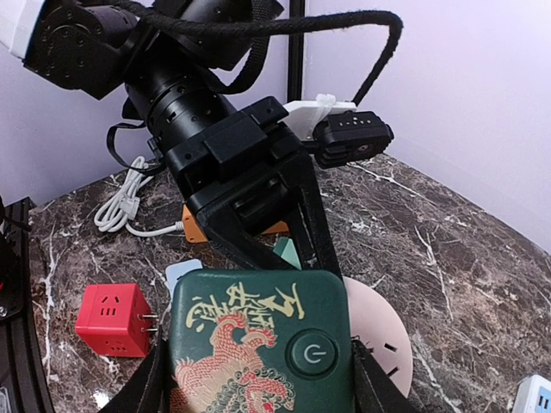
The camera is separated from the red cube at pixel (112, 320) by 23.2cm.
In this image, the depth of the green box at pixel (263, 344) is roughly 7.4cm.
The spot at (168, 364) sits 7.3cm from the camera.
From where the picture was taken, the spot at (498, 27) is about 33.1cm away.
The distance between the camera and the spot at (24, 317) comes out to 27.5cm.
